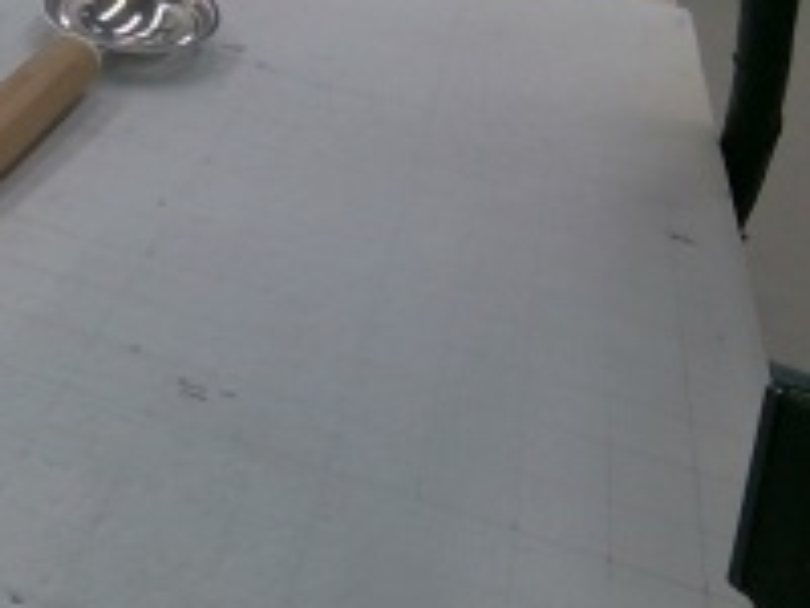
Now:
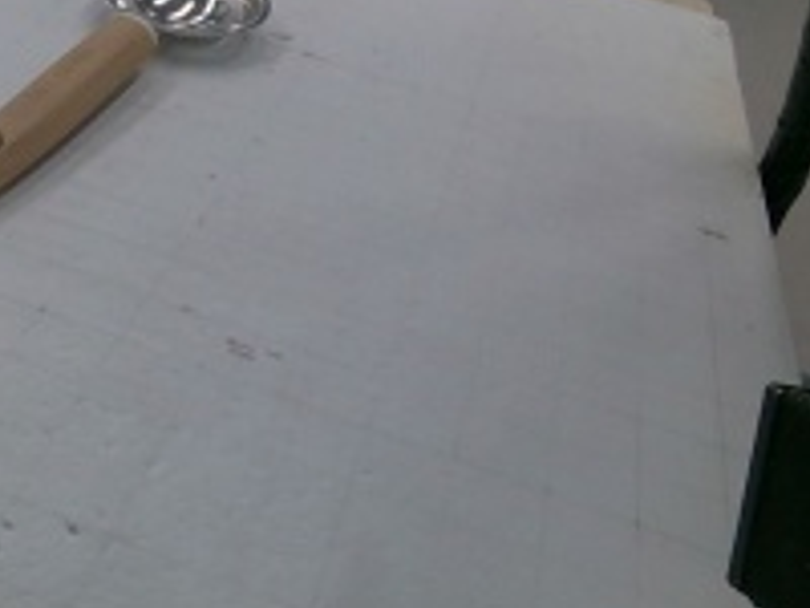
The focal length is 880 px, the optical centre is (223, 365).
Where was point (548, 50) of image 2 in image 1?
[508, 49]
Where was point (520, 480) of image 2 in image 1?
[486, 517]
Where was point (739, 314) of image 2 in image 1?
[709, 323]
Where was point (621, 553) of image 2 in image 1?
[593, 591]
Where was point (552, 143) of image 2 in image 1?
[514, 149]
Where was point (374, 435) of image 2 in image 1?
[333, 477]
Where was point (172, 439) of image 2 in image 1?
[120, 493]
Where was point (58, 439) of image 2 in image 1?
[0, 500]
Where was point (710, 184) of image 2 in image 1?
[677, 185]
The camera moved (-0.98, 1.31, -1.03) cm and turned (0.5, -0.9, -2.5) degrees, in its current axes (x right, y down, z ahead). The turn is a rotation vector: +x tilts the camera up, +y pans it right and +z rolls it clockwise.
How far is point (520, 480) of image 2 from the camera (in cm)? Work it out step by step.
In image 1: (486, 517)
Lens distortion: small
Without the rotation = (486, 517) rotated by (-0.5, 0.9, 2.5) degrees = (494, 537)
Shift in y = 537 − 480 = 57 px
Pixels from centre = 537 − 365 = 172 px
Depth = (focal length × move down − pixels from centre × move ahead) / shift = (880 × 1.31 − 172 × (-1.03)) / 57 = (1152.8 − (-177.16)) / 57 = 1329.96 / 57 = 23.3 cm
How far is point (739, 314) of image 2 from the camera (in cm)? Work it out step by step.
In image 1: (709, 323)
Lens distortion: small
Without the rotation = (709, 323) rotated by (-0.5, 0.9, 2.5) degrees = (728, 352)
Shift in y = 352 − 314 = 38 px
Pixels from centre = 352 − 365 = -13 px
Depth = (focal length × move down − pixels from centre × move ahead) / shift = (880 × 1.31 − (-13) × (-1.03)) / 38 = (1152.8 − 13.39) / 38 = 1139.41 / 38 = 30.0 cm
